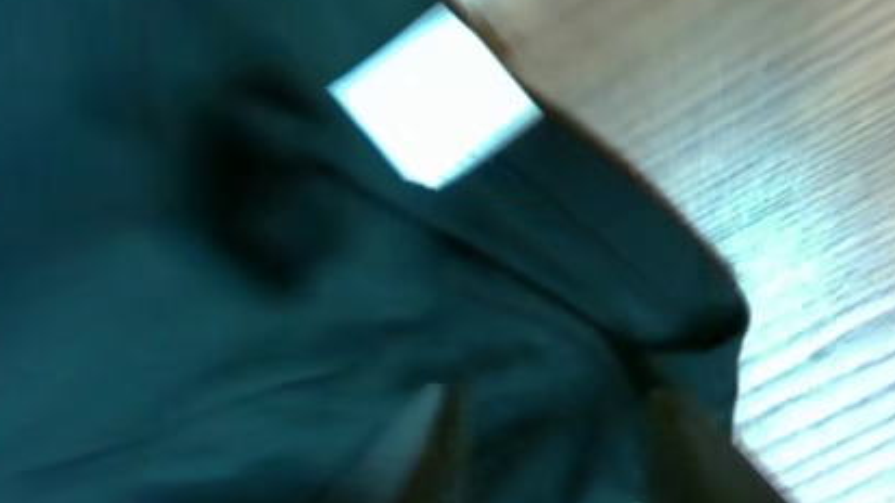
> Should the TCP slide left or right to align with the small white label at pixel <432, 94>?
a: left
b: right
a
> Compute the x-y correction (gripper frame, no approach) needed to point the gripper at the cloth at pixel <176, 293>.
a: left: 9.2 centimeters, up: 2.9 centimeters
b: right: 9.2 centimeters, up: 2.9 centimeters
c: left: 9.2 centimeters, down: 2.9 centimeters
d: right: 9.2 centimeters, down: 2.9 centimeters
c
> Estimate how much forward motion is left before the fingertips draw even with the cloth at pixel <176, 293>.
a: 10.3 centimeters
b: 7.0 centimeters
b
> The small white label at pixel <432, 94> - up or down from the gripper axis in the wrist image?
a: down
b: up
b
